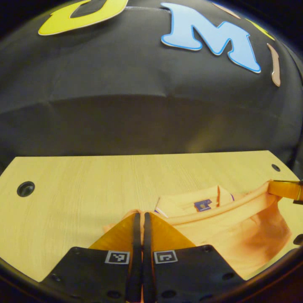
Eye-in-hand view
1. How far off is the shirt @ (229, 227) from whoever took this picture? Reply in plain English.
7.3 inches or so.
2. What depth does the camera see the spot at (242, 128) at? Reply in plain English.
The spot at (242, 128) sits about 16.4 inches away.
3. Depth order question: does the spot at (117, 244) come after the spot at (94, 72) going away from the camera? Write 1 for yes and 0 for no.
0
